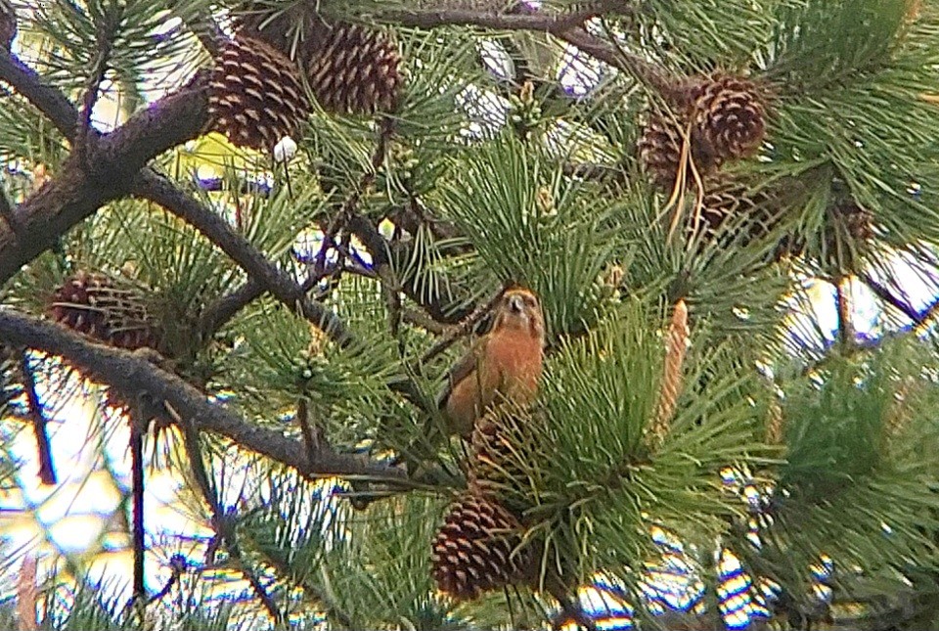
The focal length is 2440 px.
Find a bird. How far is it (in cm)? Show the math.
Position in the image: (498, 363)
Endpoints: (451, 431), (539, 300)
Size in the image = √((539 - 451)² + (431 - 300)²) = 158 px
Actual size ≈ 12.0 cm
Distance = focal length · actual size / size in the image = 2440 · 12.0 / 158 = 185.3 cm
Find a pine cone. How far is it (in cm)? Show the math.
Position in the image: (255, 94)
Endpoints: (237, 35), (272, 148)
Size in the image = √((272 - 237)² + (148 - 35)²) = 118 px
Actual size ≈ 9.0 cm
Distance = focal length · actual size / size in the image = 2440 · 9.0 / 118 = 186.1 cm
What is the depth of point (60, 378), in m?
2.239
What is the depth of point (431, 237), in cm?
209.0
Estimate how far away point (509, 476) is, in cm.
173.5
